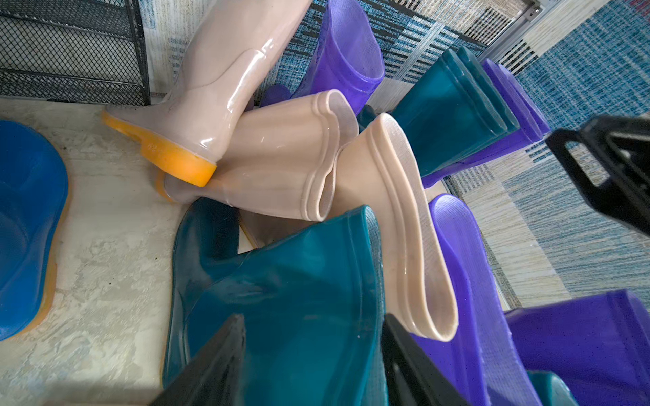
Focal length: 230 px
<question>Which is closer to where the photo was taken from, the spot at pixel (127, 36) or the spot at pixel (270, 196)? Format: JSON</question>
<answer>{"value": "spot at pixel (270, 196)"}</answer>
<question>Does the camera see the spot at pixel (448, 139) from a shorter distance than the spot at pixel (117, 301)? Format: JSON</question>
<answer>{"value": false}</answer>
<question>distance from camera to the spot at pixel (50, 126) (inches)? Format: JSON</question>
<answer>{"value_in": 13.0}</answer>
